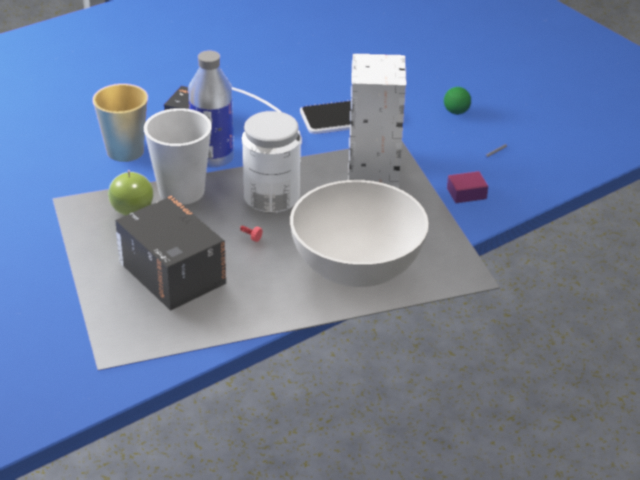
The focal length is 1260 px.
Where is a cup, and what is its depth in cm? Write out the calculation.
Position in the image: (179, 160)
Edge pixels: (151, 157), (207, 157)
Span in the image = 207 - 151 = 56 px
Physical span ~ 7.5 cm
Depth = focal length * physical span / span in the image = 1260 * 7.5 / 56 = 168.8 cm
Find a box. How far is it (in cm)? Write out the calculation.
Position in the image: (171, 252)
Edge pixels: (131, 213), (212, 289)
Span in the image = sqrt((212 - 131)**2 + (289 - 213)**2) = 111 px
Physical span ~ 14.1 cm
Depth = focal length * physical span / span in the image = 1260 * 14.1 / 111 = 160.1 cm
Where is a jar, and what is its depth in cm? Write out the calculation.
Position in the image: (271, 162)
Edge pixels: (271, 111), (271, 212)
Span in the image = 212 - 111 = 101 px
Physical span ~ 13.6 cm
Depth = focal length * physical span / span in the image = 1260 * 13.6 / 101 = 169.7 cm
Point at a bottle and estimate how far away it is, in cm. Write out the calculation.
Position in the image: (214, 107)
Edge pixels: (209, 51), (212, 167)
Span in the image = sqrt((212 - 209)**2 + (167 - 51)**2) = 116 px
Physical span ~ 17.1 cm
Depth = focal length * physical span / span in the image = 1260 * 17.1 / 116 = 185.7 cm
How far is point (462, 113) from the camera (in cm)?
191.2
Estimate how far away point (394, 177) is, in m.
1.693
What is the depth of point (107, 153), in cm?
181.5
